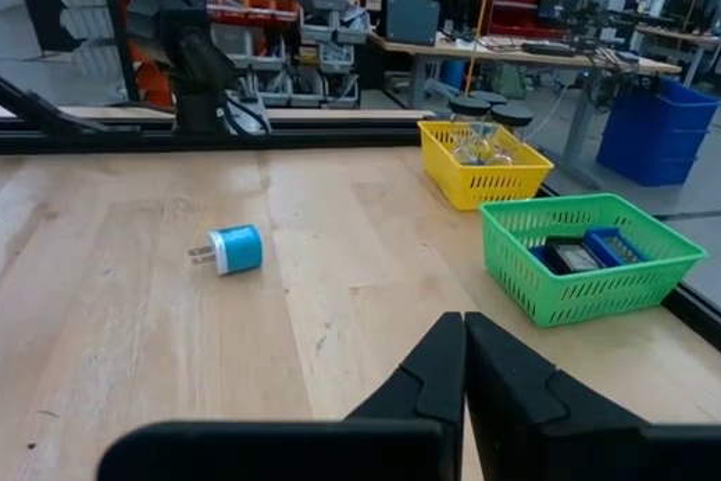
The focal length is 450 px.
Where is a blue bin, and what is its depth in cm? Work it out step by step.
Pixel: (660, 128)
Edge pixels: (610, 111), (697, 150)
Size in the image = sqrt((697 - 610)^2 + (150 - 111)^2) = 95 px
True size ≈ 58.1 cm
Depth = focal length * true size / size in the image = 450 * 58.1 / 95 = 275.2 cm
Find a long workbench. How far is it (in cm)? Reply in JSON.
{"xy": [554, 59], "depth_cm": 223.5}
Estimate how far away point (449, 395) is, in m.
0.066
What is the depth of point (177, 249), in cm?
37.5
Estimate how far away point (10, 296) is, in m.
0.305
